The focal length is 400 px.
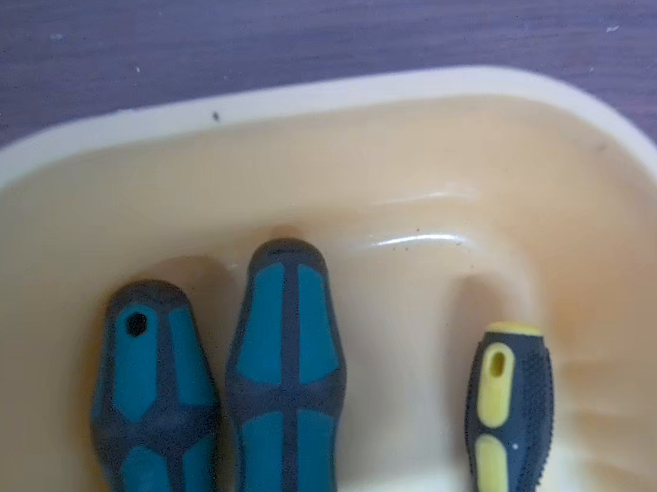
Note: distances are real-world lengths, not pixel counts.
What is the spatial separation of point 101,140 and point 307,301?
0.05 meters

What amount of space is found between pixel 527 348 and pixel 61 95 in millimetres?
168

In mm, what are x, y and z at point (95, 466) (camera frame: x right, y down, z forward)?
(-58, 54, 113)

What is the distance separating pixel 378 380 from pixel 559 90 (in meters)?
0.09

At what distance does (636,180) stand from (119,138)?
0.10m

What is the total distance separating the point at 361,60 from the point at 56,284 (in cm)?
11.4

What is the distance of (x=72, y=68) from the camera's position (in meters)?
0.16

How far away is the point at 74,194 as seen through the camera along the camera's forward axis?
86 millimetres

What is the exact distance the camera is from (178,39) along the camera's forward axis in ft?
0.53

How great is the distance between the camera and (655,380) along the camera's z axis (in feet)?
0.28

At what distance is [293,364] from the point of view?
0.326 ft

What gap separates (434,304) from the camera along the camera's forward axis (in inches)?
5.05

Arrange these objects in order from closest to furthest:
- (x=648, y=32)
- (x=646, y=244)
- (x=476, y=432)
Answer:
(x=646, y=244)
(x=476, y=432)
(x=648, y=32)

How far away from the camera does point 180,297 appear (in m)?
0.12

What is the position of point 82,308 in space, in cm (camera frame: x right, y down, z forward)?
(-5.8, 1.5, 11.1)

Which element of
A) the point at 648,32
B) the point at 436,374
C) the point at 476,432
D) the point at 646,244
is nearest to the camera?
the point at 646,244

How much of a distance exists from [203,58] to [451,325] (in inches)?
4.84

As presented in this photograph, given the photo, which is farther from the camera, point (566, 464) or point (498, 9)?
point (498, 9)

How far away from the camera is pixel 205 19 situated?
16.3 cm

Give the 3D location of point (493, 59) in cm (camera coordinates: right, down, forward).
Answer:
(6.4, -6.6, 15.0)

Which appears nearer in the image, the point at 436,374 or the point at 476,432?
the point at 476,432

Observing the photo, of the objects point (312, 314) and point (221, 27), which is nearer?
point (312, 314)

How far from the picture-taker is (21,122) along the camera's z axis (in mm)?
157
